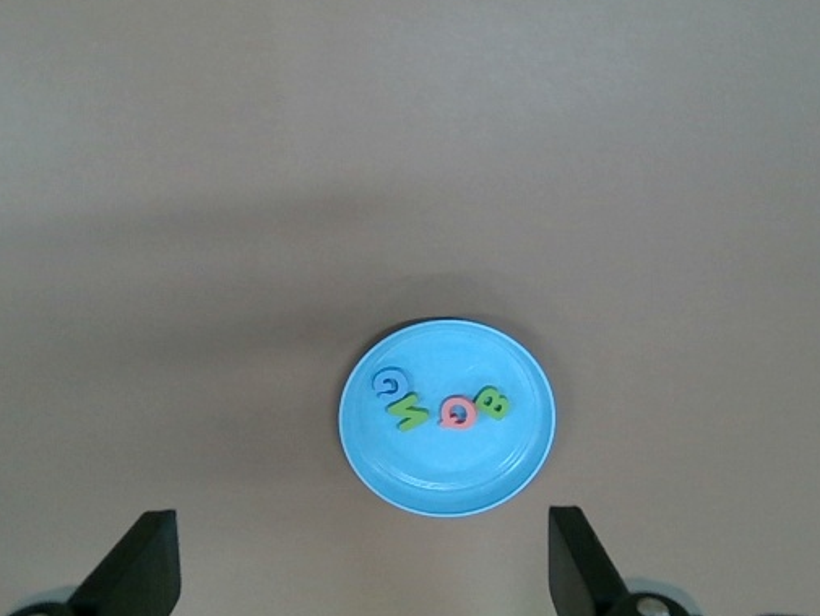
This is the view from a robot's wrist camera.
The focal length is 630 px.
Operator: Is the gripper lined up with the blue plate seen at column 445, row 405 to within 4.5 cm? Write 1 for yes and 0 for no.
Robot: 0
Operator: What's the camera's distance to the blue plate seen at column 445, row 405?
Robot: ~59.0 cm
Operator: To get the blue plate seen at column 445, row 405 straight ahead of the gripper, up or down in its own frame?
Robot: down
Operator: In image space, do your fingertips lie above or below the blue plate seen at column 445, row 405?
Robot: below
